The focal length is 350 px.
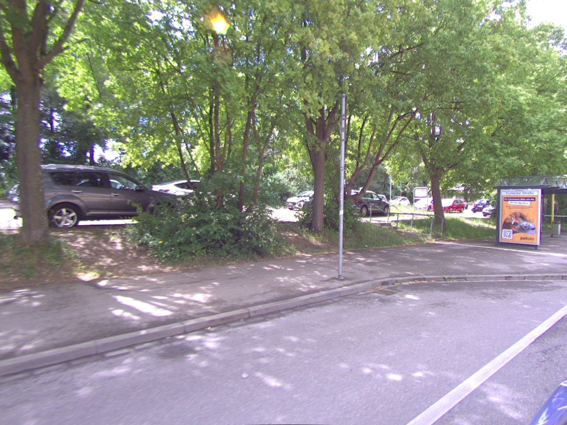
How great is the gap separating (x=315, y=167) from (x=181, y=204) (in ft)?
16.0

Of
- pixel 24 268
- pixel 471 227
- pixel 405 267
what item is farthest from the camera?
pixel 471 227

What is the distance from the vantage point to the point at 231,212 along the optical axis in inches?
347

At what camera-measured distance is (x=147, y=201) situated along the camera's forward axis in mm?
10723

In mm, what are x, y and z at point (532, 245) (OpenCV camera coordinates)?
(9595, 1212, 13432)

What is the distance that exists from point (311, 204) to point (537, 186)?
29.8 ft

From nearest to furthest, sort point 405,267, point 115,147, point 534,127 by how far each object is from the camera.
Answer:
point 405,267
point 115,147
point 534,127

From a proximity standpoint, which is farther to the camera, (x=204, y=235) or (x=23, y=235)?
(x=204, y=235)

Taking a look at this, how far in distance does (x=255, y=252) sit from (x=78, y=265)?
12.9 ft

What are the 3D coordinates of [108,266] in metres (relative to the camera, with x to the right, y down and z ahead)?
(-3.45, 1.03, 7.04)

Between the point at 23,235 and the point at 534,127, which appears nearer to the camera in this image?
the point at 23,235

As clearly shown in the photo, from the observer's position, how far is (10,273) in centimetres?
618

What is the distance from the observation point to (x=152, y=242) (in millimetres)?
8014

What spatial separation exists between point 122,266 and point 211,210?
2574 mm

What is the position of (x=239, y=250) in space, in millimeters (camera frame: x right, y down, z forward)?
(-1127, 935, 9010)

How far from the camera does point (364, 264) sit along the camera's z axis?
8.60m

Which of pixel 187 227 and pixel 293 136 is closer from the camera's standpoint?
pixel 293 136

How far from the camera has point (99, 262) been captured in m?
7.12

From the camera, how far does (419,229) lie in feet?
56.0

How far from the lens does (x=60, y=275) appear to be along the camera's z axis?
6.34 metres

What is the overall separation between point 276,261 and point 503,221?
397 inches

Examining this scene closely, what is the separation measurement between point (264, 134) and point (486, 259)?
693 centimetres

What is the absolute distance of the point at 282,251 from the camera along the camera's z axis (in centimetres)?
968
